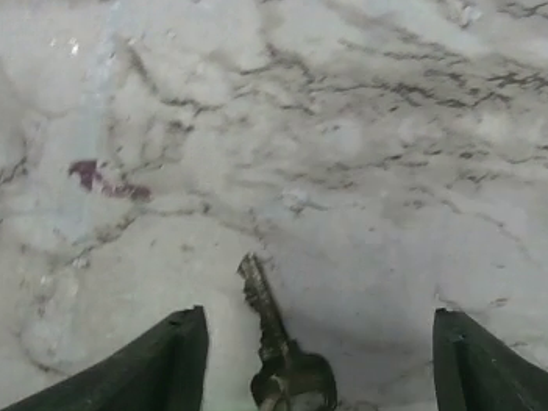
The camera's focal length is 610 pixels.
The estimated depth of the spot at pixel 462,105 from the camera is 16.6cm.
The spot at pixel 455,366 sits 12.6cm from the camera.
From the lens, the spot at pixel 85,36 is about 18.4cm away.
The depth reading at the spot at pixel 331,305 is 17.6cm.
